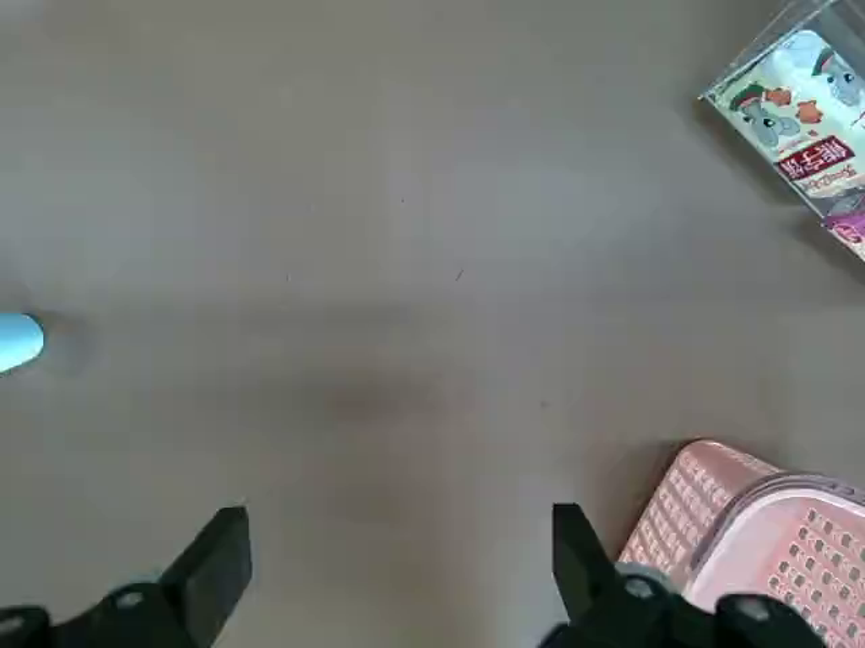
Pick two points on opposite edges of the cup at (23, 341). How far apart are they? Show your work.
Physical size ≈ 6.1 cm
Edges: (23, 313), (23, 366)
Size in pixels = 366 − 313 = 53 px
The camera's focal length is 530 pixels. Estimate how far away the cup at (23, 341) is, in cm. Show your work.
Distance from the camera = focal length × physical size ÷ size in pixels = 530 × 6.1 ÷ 53 = 61.0 cm
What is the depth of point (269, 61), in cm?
55.3
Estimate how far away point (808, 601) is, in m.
0.559
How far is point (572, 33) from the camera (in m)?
0.535
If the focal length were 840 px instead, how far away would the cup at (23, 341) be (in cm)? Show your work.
Distance from the camera = focal length × physical size ÷ size in pixels = 840 × 6.1 ÷ 53 = 96.7 cm
